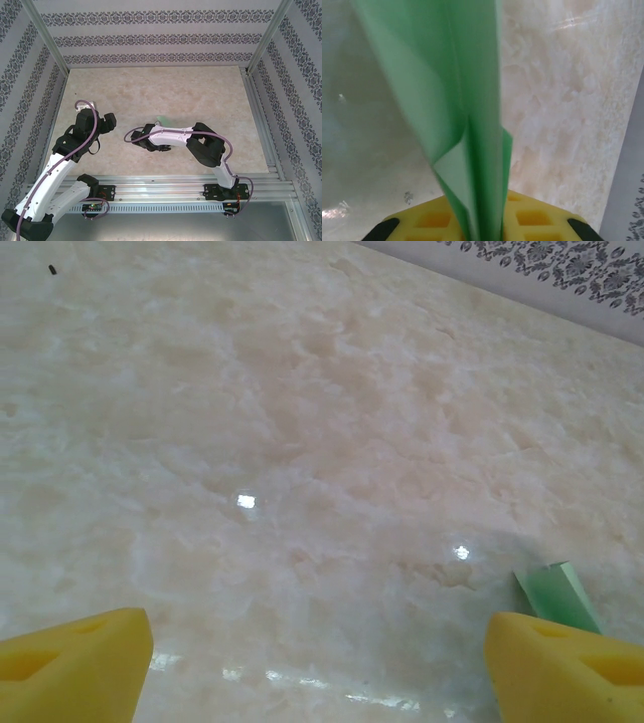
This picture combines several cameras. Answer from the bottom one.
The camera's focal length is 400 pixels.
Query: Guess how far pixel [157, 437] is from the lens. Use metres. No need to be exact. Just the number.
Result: 0.34
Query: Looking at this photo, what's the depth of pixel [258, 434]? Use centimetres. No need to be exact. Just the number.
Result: 37
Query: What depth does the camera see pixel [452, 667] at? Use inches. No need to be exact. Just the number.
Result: 13
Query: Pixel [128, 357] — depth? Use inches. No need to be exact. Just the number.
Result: 15
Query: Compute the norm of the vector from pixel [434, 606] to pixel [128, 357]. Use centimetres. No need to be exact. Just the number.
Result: 36
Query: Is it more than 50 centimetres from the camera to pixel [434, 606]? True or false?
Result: False.
